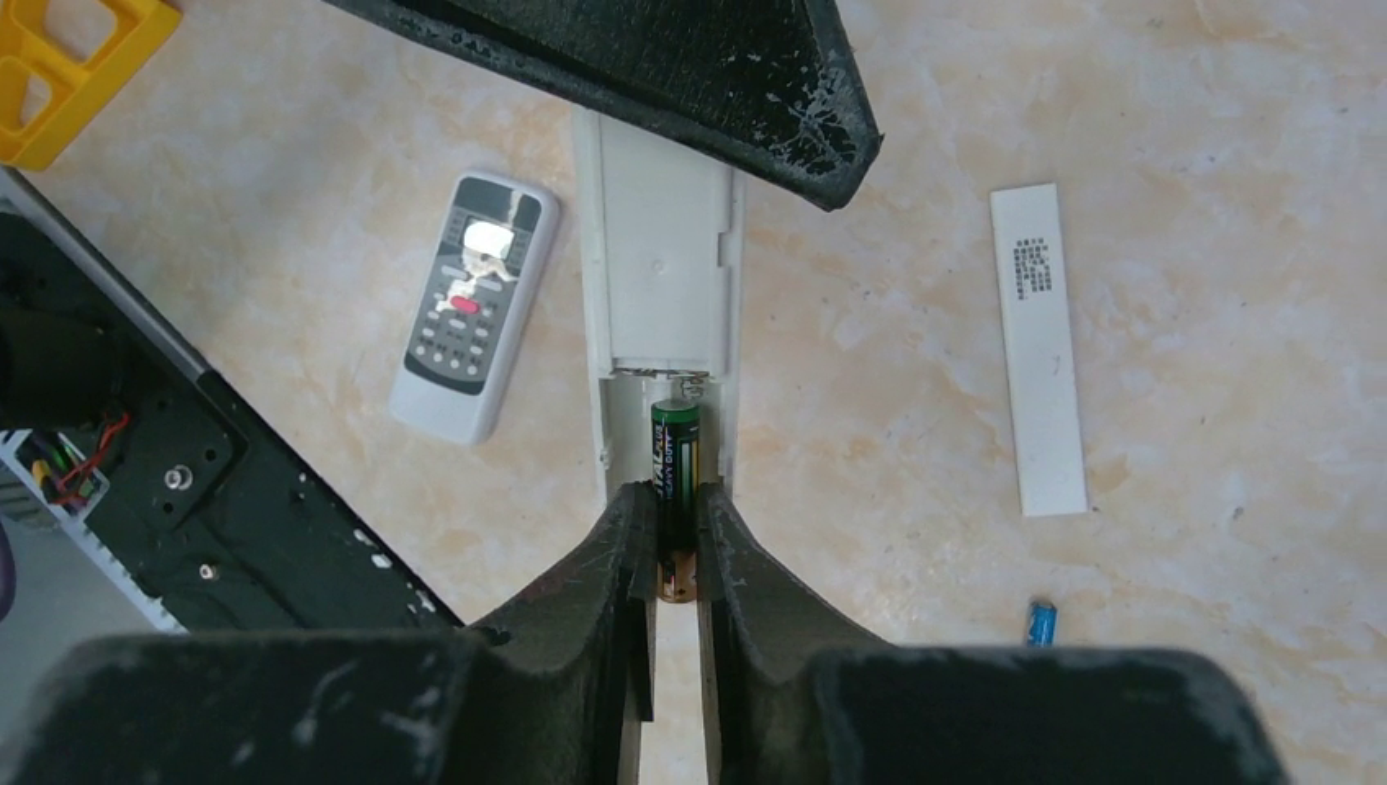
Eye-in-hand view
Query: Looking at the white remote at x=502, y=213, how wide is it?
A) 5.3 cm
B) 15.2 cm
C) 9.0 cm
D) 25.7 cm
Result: A
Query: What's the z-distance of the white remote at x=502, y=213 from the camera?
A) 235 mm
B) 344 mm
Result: B
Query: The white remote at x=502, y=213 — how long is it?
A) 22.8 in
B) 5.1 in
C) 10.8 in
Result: B
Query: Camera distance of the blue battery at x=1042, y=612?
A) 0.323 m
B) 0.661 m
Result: A
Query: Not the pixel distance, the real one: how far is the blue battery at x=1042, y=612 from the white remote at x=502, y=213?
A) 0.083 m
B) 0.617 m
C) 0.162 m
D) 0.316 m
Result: D
